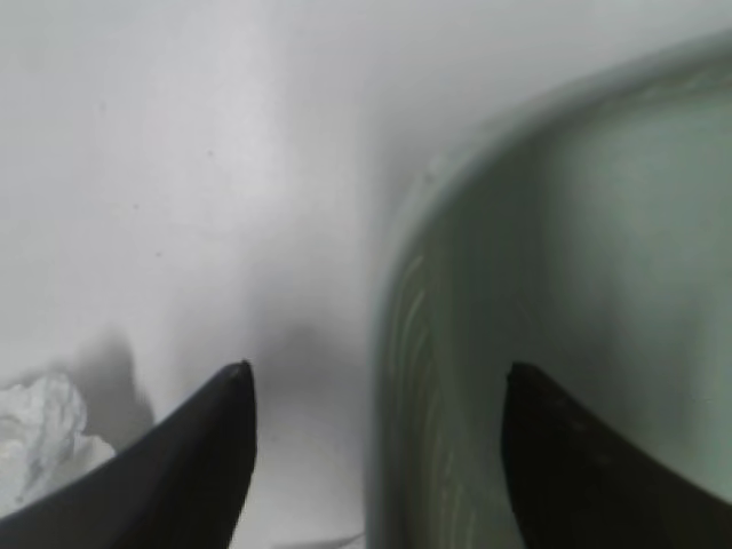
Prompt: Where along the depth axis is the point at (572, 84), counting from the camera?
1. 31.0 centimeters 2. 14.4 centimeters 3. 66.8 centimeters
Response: 2. 14.4 centimeters

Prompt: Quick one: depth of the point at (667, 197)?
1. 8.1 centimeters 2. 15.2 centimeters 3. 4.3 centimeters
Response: 2. 15.2 centimeters

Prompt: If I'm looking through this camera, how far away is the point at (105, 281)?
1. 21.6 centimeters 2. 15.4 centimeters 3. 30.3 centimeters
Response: 2. 15.4 centimeters

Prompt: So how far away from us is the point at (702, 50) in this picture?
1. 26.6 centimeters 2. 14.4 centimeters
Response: 2. 14.4 centimeters

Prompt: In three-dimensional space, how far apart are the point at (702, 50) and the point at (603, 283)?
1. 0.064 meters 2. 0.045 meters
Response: 1. 0.064 meters

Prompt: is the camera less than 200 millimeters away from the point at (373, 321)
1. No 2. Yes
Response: 2. Yes

